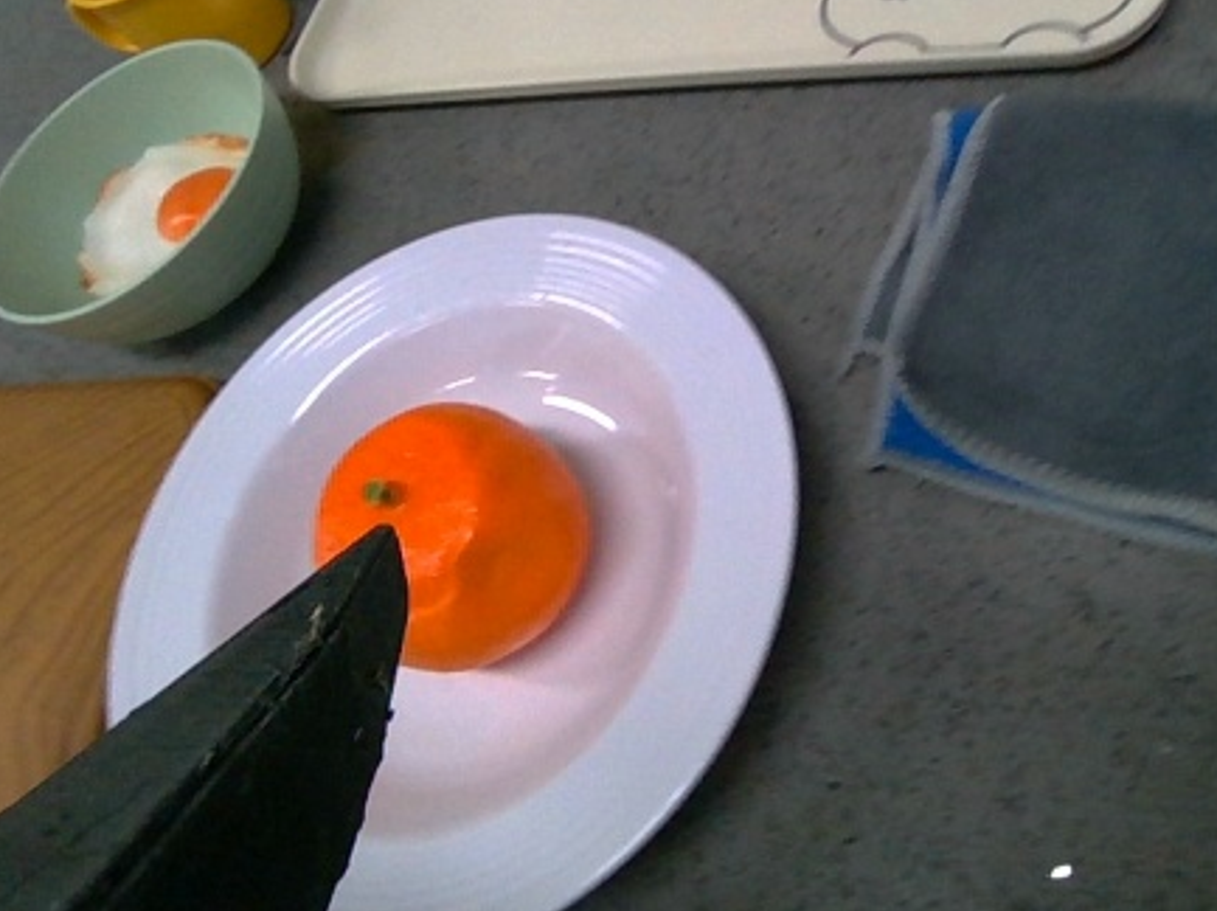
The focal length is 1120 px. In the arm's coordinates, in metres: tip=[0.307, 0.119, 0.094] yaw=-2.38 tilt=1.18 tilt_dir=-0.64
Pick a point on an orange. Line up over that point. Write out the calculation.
Orange: pixel (482, 501)
Where the gripper would land: (1101, 893)
Error right in the picture ≈ -0.137 m
Error up in the picture ≈ 0.089 m
Picture right, in the arm's axes = (cos(yaw), sin(yaw)) = (cos(-2.38), sin(-2.38)) = (-0.724, -0.690)
Picture up, in the arm's axes = (-sin(yaw), cos(yaw)) = (0.690, -0.724)
Move = error right × picture right + error up × picture up = -0.137 × (-0.724, -0.690) + 0.089 × (0.690, -0.724) = (0.161, 0.030) m
New position = tip + move = (0.307, 0.119) + (0.161, 0.030) = (0.468, 0.149) m
Length of the move = √(0.161² + 0.030²) = 0.164 m
Lined up already (within 0.02 m)? 0.164 ≥ 0.02, so no
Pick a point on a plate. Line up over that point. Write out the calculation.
Plate: pixel (532, 769)
Where the gripper would land: (1101, 893)
Error right in the picture ≈ -0.139 m
Error up in the picture ≈ 0.032 m
Picture right, in the arm's axes = (cos(yaw), sin(yaw)) = (cos(-2.38), sin(-2.38)) = (-0.724, -0.690)
Picture up, in the arm's axes = (-sin(yaw), cos(yaw)) = (0.690, -0.724)
Move = error right × picture right + error up × picture up = -0.139 × (-0.724, -0.690) + 0.032 × (0.690, -0.724) = (0.123, 0.073) m
New position = tip + move = (0.307, 0.119) + (0.123, 0.073) = (0.430, 0.192) m
Length of the move = √(0.123² + 0.073²) = 0.143 m
Lined up already (within 0.02 m)? 0.143 ≥ 0.02, so no
